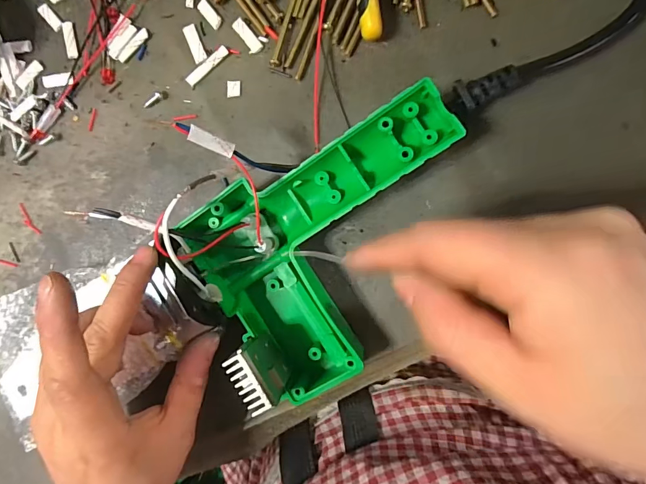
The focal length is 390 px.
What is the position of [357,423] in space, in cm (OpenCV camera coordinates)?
(2.2, 12.6, 27.5)

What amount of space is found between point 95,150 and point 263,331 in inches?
6.11

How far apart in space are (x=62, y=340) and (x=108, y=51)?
183 mm

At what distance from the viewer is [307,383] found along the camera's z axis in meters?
0.22

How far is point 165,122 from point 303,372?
0.17m

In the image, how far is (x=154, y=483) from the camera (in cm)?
17.9

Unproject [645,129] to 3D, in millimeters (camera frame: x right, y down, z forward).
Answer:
(163, -58, 219)

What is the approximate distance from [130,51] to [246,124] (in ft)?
0.28

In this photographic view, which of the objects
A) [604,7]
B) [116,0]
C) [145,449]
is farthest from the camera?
[116,0]

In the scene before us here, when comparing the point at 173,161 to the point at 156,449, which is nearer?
the point at 156,449

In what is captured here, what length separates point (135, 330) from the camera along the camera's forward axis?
19.9 cm

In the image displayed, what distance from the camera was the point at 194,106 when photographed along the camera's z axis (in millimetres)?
228

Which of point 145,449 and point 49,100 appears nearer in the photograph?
point 145,449

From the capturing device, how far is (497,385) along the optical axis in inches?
4.98

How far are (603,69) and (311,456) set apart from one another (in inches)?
11.25

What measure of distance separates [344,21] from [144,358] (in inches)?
8.60

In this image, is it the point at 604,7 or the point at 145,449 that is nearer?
the point at 145,449

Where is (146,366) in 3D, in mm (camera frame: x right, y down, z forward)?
(-101, 70, 211)

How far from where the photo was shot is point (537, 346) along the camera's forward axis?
0.381ft

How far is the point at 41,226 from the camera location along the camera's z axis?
237mm

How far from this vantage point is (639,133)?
220 millimetres

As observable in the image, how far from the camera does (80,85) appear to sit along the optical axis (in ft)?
0.75

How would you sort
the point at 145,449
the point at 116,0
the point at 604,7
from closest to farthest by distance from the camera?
the point at 145,449, the point at 604,7, the point at 116,0
